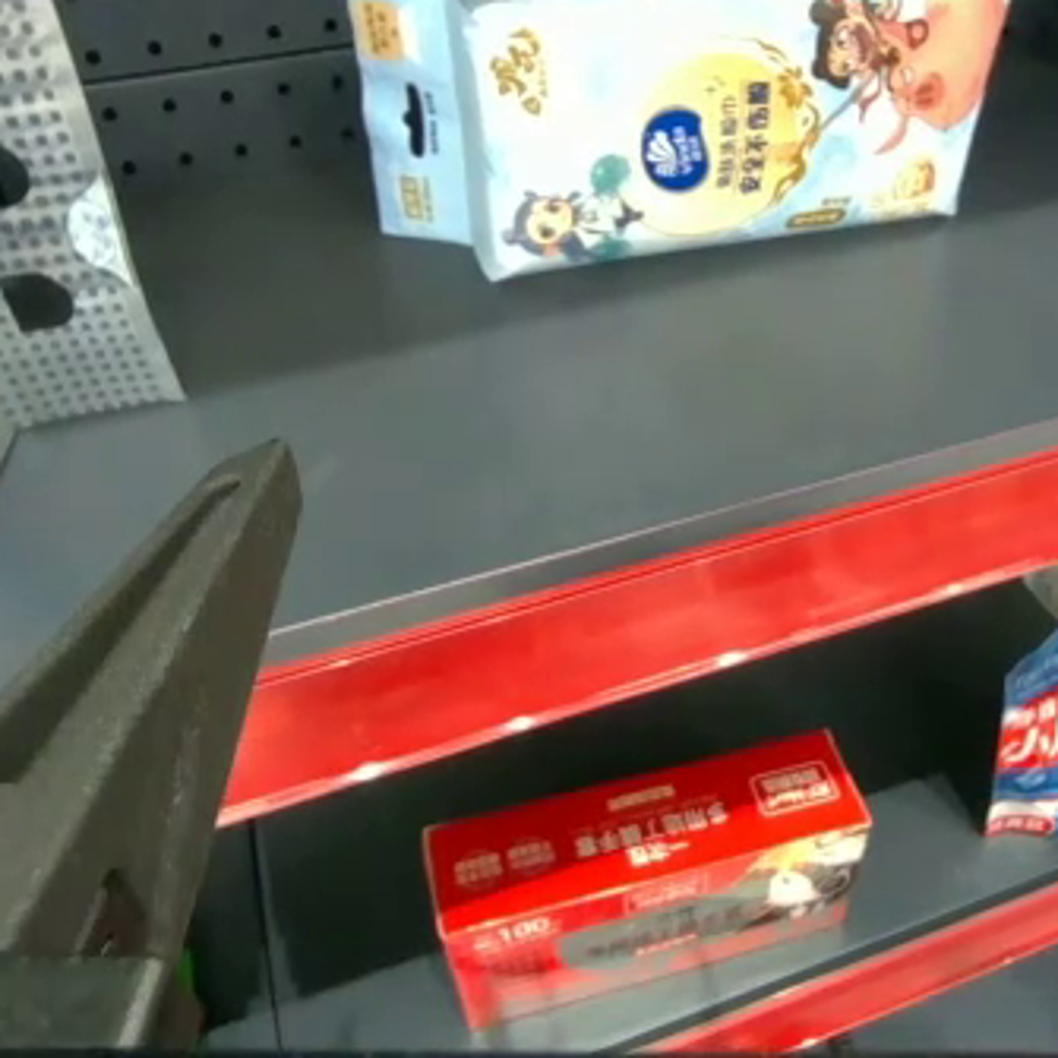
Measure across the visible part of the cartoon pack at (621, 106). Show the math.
True span ≈ 24.7 cm
Opposite edges: (366, 122), (988, 84)
Span in pixels = sqrt((988 - 366)^2 + (122 - 84)^2) = 623 px
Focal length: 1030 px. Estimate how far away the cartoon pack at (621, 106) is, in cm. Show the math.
Distance = focal length * true span / span in pixels = 1030 * 24.7 / 623 = 40.8 cm
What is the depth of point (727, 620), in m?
0.31
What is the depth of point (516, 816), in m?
0.57
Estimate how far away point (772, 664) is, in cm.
79.4
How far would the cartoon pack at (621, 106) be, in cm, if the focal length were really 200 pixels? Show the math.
Distance = focal length * true span / span in pixels = 200 * 24.7 / 623 = 7.9 cm
